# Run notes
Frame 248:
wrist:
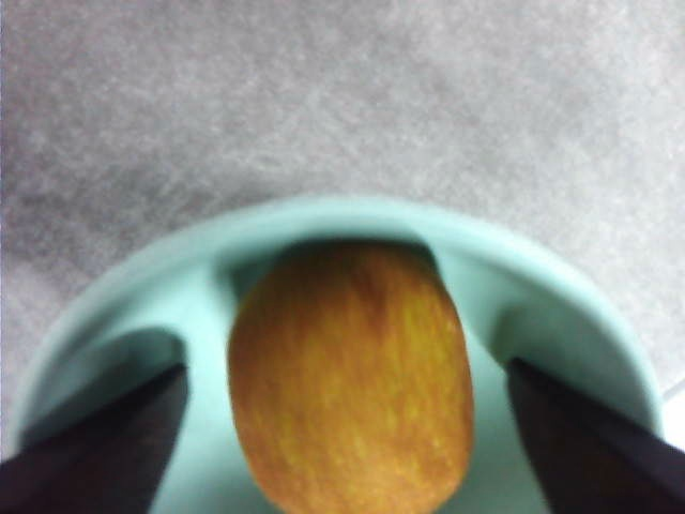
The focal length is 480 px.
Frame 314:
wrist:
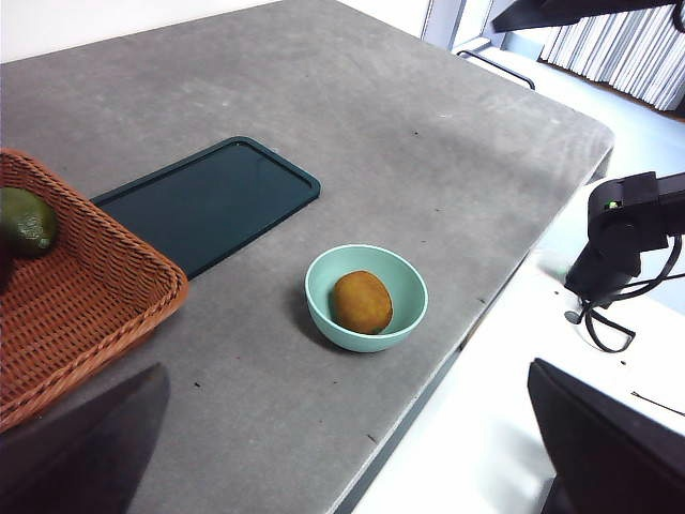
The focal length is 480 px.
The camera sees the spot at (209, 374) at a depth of 43.4 centimetres.
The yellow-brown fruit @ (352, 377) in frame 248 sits 9.0 centimetres from the camera.
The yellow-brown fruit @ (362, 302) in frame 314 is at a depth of 46.8 centimetres.
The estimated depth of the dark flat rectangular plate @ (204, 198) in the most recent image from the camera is 59.6 centimetres.
